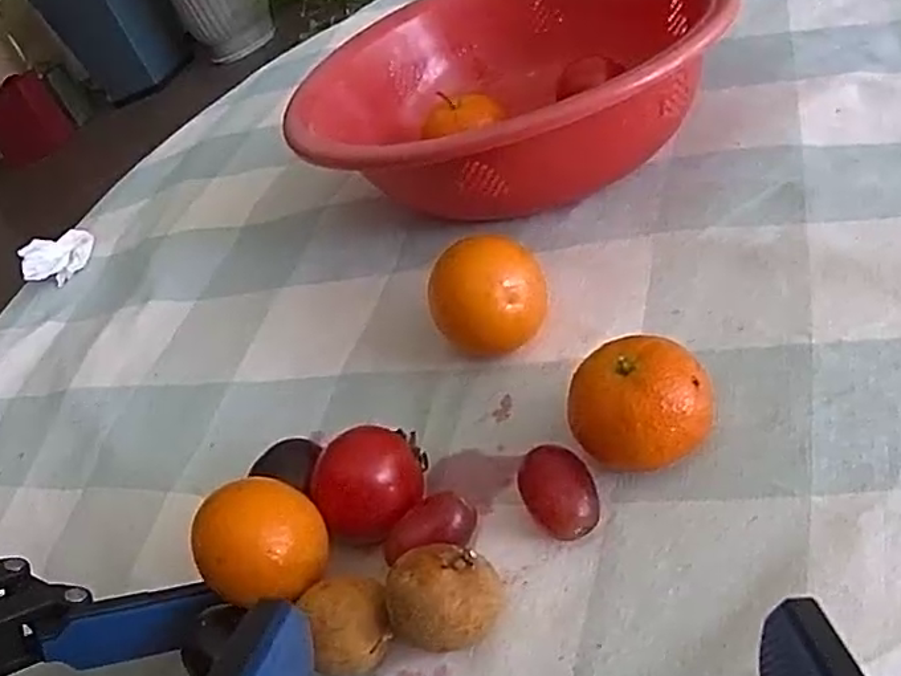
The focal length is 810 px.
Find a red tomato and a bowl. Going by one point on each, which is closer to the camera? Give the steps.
Red tomato: pixel (369, 472), depth ≈ 21.8 cm
Bowl: pixel (501, 35), depth ≈ 38.5 cm
Compare the depths: 21.8 < 38.5
Answer: red tomato
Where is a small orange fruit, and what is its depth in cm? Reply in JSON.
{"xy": [259, 537], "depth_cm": 19.6}
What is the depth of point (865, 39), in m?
0.335
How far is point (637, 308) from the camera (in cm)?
26.1
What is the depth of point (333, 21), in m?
1.977
